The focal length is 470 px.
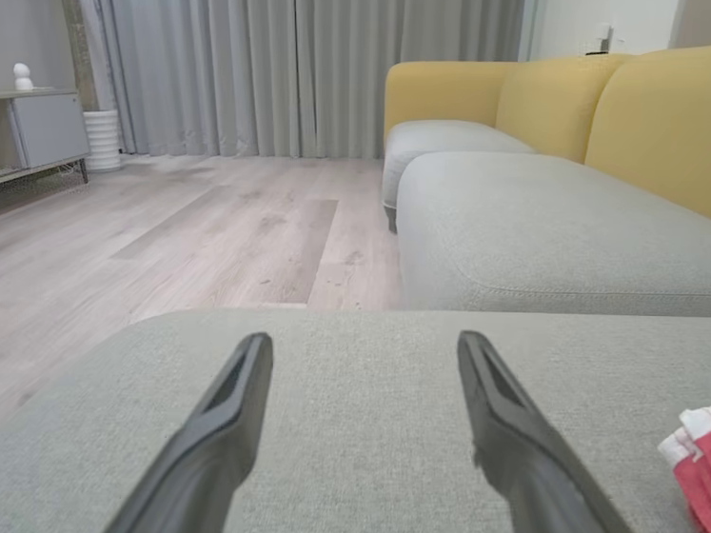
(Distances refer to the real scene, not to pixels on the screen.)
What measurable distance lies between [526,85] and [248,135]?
87.60 inches

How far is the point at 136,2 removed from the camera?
11.231ft

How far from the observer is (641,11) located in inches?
72.54

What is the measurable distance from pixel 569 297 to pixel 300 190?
214.6cm

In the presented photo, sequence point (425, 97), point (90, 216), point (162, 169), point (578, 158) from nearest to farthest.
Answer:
point (578, 158)
point (90, 216)
point (425, 97)
point (162, 169)

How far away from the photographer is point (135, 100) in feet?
11.944

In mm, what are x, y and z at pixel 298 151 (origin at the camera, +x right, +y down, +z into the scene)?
(-446, -895, 3757)

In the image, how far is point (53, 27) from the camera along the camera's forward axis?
290.1cm

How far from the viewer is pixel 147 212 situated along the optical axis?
2.184 metres

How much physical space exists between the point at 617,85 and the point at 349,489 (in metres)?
1.560

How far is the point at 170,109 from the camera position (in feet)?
12.004

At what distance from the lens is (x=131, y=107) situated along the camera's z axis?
3.660m

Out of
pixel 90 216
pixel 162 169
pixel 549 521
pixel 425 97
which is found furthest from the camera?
pixel 162 169

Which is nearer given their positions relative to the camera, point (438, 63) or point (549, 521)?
point (549, 521)

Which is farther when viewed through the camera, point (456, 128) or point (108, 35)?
point (108, 35)

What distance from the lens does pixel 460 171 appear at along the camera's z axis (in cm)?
117.3

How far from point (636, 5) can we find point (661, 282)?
71.23 inches

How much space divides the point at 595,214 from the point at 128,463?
788 mm

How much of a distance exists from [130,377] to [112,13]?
394.6cm

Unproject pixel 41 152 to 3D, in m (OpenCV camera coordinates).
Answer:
(-1.546, -0.560, 2.334)

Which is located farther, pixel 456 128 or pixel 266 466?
pixel 456 128

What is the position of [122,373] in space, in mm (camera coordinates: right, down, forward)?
(-182, 84, 357)

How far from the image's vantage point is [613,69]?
151.6 centimetres
